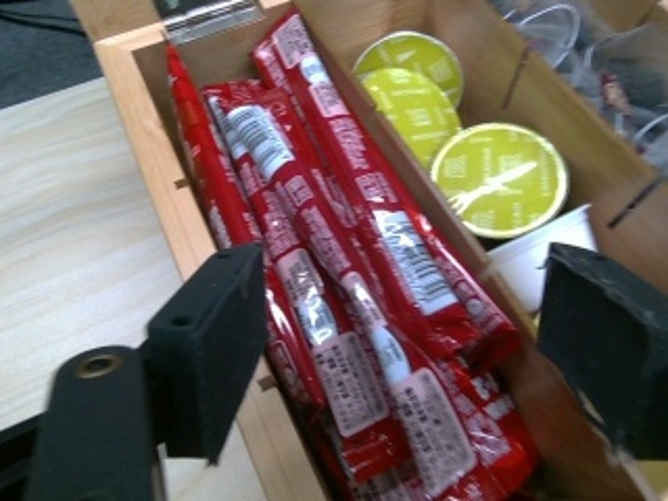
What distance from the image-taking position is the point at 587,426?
0.110m

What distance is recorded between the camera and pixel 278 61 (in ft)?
0.572

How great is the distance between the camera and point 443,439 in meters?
0.101

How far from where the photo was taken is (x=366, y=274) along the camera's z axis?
0.126 metres

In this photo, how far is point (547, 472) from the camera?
142mm

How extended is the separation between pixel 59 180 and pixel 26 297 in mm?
64

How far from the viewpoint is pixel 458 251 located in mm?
139

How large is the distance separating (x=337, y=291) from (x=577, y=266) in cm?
6.9

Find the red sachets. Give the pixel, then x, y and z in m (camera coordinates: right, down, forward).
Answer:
[343, 282], at (0.003, 0.009, 0.120)

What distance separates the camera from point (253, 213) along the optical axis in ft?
0.489

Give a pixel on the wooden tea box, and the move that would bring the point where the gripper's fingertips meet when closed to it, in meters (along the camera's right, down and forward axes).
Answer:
(151, 157), offset (-0.078, -0.038, 0.040)

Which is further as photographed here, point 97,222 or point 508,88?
point 97,222

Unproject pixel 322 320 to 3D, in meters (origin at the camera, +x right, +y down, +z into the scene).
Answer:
(-0.003, 0.020, 0.128)

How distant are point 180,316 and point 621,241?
6.38 inches

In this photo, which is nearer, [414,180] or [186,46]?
[414,180]

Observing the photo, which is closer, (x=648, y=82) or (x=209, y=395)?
(x=209, y=395)

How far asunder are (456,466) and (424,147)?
0.428ft

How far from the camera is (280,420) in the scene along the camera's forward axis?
4.47 inches

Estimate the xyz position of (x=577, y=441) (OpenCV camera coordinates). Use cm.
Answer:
(6.7, 5.3, 12.0)
